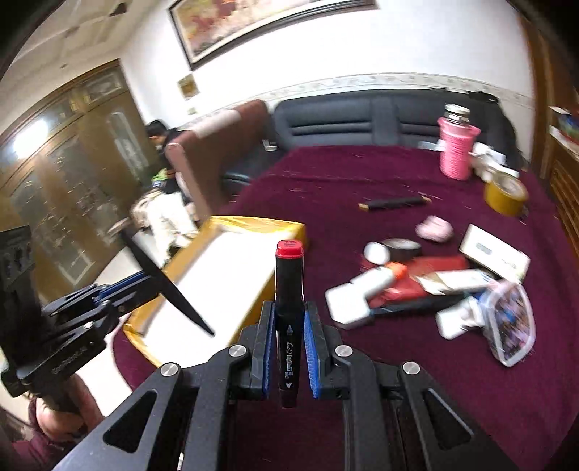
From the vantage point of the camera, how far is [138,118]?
7.310ft

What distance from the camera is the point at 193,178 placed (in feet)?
4.31

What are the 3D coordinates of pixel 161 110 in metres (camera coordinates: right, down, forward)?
(-1.670, -1.869, 2.189)

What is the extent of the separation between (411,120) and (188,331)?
1.53m

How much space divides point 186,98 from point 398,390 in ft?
9.35

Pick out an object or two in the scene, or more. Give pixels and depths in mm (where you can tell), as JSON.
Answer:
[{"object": "printed pencil case", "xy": [510, 322]}, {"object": "tray", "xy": [223, 286], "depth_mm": 377}, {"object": "black marker", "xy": [394, 203], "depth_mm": 402}, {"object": "red cap", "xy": [289, 290], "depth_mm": 109}]

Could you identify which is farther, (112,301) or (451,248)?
(451,248)

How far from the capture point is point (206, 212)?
1.54m

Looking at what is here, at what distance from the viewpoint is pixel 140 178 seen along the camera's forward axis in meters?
2.55

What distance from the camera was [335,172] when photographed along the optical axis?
0.57 meters

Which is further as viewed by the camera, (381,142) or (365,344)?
(381,142)

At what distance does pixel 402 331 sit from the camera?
238 mm

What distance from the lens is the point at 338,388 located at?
65 millimetres

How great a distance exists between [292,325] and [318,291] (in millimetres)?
217

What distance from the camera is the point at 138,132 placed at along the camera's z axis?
2.31m

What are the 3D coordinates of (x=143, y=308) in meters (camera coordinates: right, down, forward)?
(-0.263, 0.108, 0.339)

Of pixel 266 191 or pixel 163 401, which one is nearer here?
pixel 163 401

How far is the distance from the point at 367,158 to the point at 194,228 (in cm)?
148.5
